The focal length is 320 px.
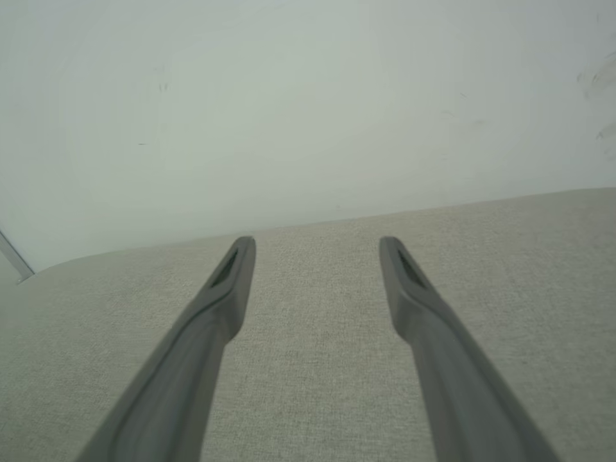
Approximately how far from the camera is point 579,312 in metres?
0.238

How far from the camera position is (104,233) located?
0.806 m

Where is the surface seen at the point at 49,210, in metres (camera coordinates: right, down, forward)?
(-0.673, -0.053, 0.806)

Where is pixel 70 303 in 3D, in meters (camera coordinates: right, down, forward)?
(-0.344, 0.106, 0.452)

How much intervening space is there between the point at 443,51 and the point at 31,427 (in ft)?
2.232

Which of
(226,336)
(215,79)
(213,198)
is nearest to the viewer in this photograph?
(226,336)

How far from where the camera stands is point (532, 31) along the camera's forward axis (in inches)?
17.15

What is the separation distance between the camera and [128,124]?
63.6 cm

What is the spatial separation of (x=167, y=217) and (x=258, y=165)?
275 millimetres

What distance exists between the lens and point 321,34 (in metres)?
0.492

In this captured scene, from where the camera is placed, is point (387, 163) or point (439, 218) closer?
point (439, 218)

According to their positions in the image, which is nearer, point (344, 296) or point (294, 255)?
point (344, 296)

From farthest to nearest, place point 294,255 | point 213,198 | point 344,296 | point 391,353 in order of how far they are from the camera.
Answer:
point 213,198 → point 294,255 → point 344,296 → point 391,353

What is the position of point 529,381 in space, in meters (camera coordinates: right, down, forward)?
(0.151, 0.102, 0.205)

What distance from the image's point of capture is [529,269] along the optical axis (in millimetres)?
288

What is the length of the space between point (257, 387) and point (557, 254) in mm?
307

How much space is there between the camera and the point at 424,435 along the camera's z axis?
19.6cm

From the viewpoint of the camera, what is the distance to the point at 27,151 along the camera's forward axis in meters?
0.723

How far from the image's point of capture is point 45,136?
693 mm

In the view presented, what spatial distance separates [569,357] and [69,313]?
55.8 cm

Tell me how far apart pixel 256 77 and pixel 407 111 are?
267 mm

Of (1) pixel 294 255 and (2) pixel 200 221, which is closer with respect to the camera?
(1) pixel 294 255

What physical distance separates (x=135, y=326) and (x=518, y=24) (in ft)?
2.159
